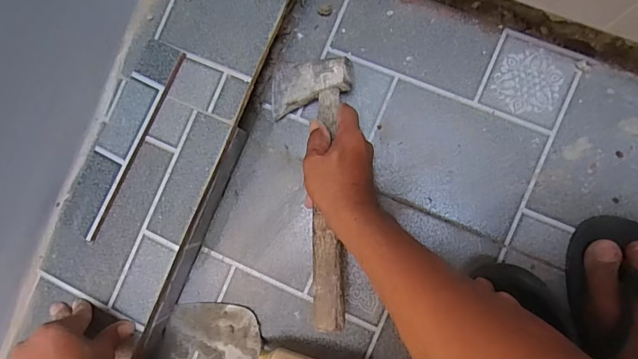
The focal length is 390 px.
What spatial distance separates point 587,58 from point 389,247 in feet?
1.16

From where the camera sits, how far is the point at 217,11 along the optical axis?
0.48m

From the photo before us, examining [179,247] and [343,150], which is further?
[179,247]

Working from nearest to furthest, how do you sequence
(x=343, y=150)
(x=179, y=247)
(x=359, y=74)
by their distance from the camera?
1. (x=343, y=150)
2. (x=179, y=247)
3. (x=359, y=74)

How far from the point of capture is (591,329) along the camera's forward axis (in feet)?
1.41

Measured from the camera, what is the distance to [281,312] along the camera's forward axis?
50.3cm

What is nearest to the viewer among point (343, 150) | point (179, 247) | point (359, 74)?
point (343, 150)

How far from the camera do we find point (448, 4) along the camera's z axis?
0.51 m

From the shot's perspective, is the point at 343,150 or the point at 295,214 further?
the point at 295,214

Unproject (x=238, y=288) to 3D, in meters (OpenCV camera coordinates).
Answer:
(-0.105, 0.141, 0.510)

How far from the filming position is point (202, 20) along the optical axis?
0.48 metres

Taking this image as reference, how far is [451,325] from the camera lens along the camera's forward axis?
0.28 meters

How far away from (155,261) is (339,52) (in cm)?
34.4

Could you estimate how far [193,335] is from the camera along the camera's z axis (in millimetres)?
511

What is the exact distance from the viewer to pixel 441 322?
0.29 m

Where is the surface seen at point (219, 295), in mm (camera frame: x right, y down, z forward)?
(-129, 150, 512)

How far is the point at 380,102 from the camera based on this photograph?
50.3cm

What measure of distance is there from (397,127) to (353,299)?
8.80 inches

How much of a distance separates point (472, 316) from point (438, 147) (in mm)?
257

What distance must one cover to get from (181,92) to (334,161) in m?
0.21

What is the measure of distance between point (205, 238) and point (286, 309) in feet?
0.46

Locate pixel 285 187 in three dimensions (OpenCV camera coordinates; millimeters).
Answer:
(-44, 10, 513)

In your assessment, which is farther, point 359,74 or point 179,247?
point 359,74
